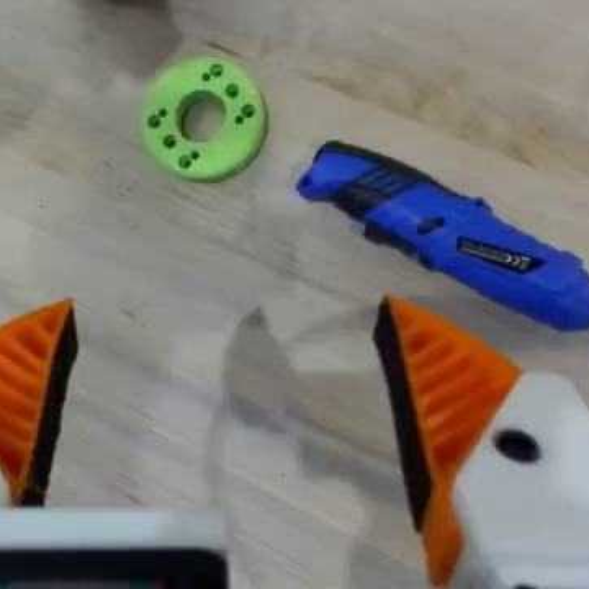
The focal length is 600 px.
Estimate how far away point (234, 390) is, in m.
0.44
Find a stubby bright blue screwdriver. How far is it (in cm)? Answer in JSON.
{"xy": [442, 226], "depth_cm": 36.8}
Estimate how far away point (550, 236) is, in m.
0.40
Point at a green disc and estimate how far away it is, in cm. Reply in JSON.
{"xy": [202, 79], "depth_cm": 42.8}
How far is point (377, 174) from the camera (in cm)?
38.3
